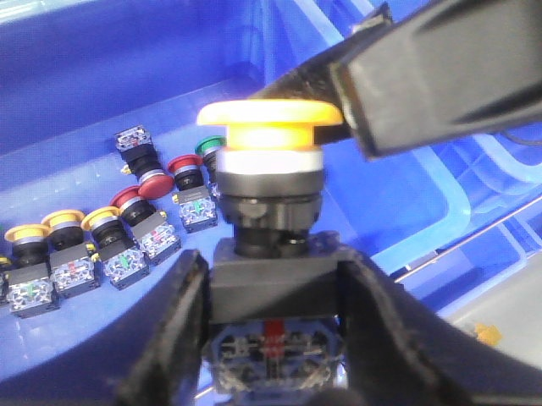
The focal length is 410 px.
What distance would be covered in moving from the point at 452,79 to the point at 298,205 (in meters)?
0.042

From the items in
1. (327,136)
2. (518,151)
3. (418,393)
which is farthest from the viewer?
(518,151)

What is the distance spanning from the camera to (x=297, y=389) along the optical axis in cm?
10.4

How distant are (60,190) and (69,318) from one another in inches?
5.35

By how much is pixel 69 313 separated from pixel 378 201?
0.302m

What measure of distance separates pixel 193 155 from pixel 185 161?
0.42 inches

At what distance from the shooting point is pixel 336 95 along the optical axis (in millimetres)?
153

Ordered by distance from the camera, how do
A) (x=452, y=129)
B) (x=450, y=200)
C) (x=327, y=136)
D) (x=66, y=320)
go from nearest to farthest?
(x=452, y=129), (x=327, y=136), (x=450, y=200), (x=66, y=320)

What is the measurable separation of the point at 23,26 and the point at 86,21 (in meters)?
0.050

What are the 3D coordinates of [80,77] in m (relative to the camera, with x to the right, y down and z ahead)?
(-0.190, -0.106, 0.416)

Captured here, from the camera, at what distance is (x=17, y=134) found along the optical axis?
0.438m

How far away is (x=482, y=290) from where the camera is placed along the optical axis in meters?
0.869

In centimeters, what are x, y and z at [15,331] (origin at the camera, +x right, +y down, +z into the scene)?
(-23.0, 13.2, 37.6)

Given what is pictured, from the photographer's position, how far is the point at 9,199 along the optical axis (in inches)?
17.05

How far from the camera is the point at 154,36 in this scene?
419mm

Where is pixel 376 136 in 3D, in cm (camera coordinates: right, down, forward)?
(2.1, -1.0, 8.3)

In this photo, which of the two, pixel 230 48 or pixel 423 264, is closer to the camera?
pixel 423 264

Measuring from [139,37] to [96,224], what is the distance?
0.187 meters

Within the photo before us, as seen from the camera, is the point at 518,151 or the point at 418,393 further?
the point at 518,151

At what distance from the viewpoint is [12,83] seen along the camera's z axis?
0.383m

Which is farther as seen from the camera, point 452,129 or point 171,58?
point 171,58

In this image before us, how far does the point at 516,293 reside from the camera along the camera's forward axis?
1243 mm

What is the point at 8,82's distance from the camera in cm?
38.0
